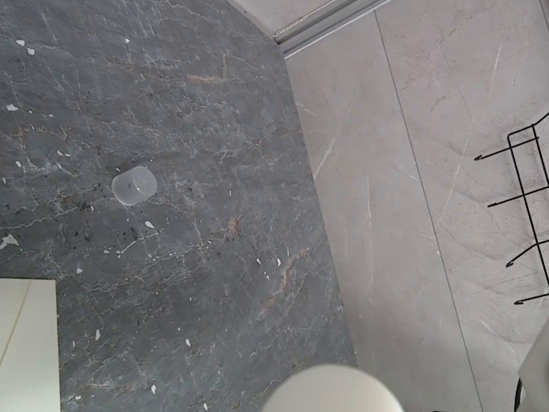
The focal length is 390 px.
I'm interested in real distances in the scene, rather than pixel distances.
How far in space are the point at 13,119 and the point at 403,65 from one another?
1.982ft

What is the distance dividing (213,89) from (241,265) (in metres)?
0.22

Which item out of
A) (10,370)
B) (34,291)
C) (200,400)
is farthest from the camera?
(200,400)

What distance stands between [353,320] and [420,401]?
0.18m

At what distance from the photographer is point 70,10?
0.38 meters

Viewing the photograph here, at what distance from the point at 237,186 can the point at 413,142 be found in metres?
0.35

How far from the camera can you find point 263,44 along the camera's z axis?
2.311 ft

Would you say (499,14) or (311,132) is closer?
(499,14)

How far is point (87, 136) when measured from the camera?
0.35 meters

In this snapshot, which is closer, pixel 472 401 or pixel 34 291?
pixel 34 291

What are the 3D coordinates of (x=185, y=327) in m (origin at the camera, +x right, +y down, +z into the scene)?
(-0.078, 0.105, 0.364)

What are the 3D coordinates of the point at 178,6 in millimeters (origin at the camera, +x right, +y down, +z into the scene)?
(-111, -225, 517)

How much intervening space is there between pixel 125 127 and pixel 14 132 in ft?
0.32

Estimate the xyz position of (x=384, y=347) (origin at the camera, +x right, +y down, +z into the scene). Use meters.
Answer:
(0.208, 0.246, 0.681)

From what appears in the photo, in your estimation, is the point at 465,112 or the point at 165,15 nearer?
the point at 165,15

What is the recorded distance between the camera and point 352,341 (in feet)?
2.34

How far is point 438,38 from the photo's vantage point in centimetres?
67.0

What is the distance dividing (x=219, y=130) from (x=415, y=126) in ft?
1.20

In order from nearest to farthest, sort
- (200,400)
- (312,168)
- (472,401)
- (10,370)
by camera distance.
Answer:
(10,370)
(200,400)
(472,401)
(312,168)

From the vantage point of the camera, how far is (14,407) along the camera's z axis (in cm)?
24.2

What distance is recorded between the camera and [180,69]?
480 millimetres

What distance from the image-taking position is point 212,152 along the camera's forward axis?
48.4cm

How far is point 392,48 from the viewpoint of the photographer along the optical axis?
2.342ft
